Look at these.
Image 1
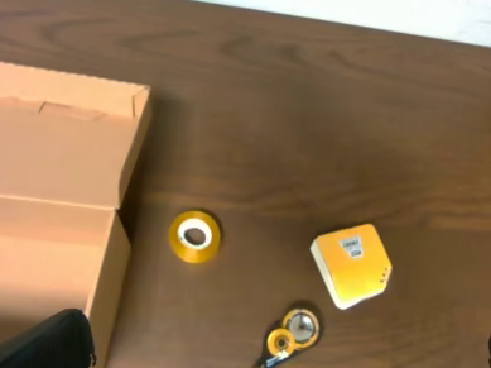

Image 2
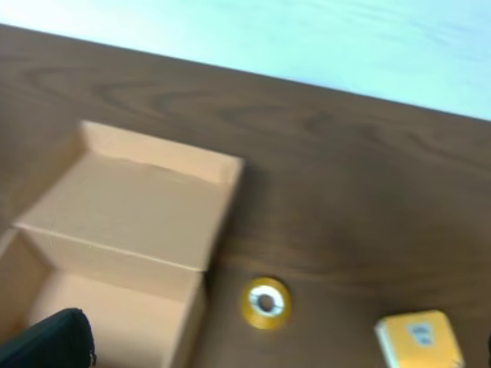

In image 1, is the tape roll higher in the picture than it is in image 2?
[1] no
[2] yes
[2]
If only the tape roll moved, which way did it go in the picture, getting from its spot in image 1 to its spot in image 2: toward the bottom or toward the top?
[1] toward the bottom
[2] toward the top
[1]
